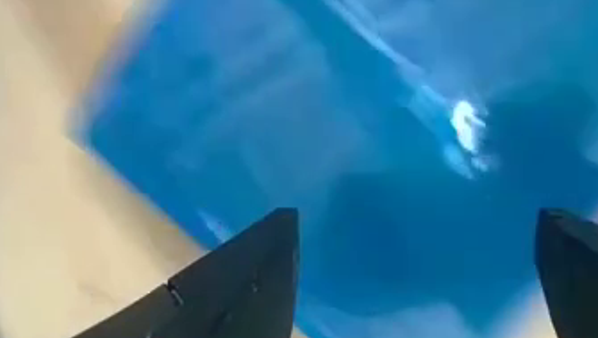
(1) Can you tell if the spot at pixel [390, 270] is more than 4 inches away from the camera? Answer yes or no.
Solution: yes
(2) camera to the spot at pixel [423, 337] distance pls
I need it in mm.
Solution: approx. 152 millimetres
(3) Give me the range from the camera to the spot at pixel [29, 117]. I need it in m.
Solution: approx. 0.198 metres
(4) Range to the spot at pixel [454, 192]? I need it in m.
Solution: approx. 0.146 metres
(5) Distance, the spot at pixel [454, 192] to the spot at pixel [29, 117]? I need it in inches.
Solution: approx. 5.4 inches
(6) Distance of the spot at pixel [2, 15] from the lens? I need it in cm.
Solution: approx. 20.3 centimetres
